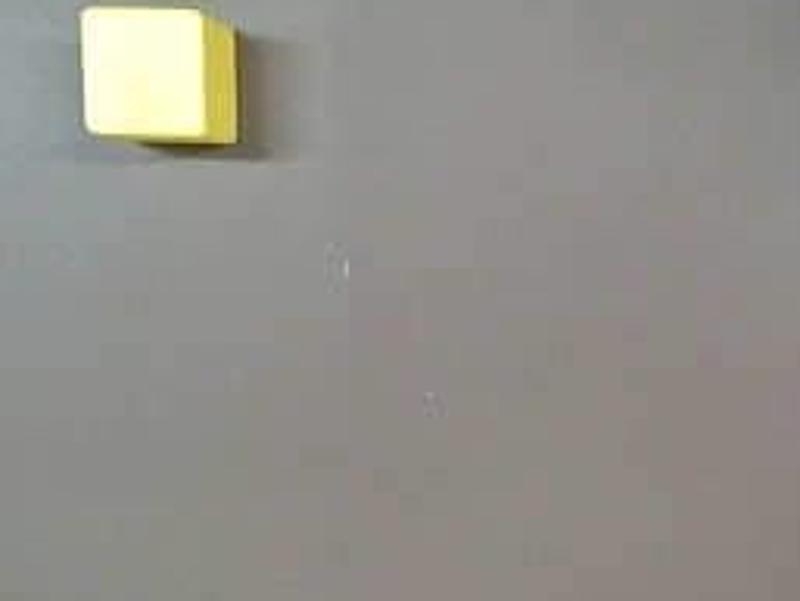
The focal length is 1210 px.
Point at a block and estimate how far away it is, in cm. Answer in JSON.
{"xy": [163, 76], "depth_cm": 48.6}
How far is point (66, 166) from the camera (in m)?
0.541
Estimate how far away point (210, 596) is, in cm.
57.8
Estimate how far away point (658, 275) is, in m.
0.545
